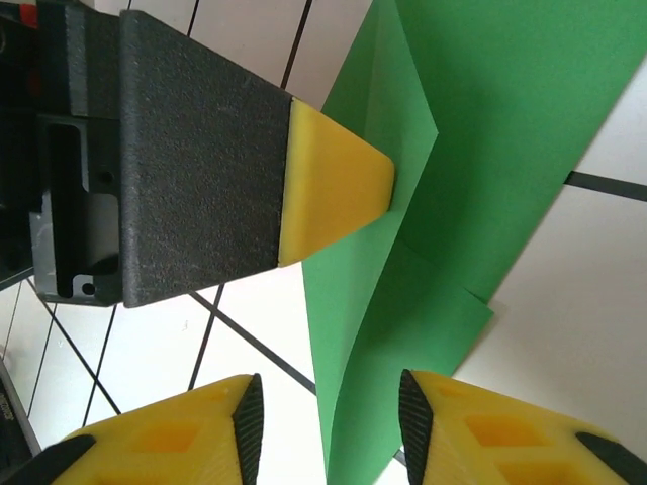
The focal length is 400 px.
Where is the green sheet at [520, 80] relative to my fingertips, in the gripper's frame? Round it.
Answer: 0.06 m right / 0.06 m up / 0.06 m forward
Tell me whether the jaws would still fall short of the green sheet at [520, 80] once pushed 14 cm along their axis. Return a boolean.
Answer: False
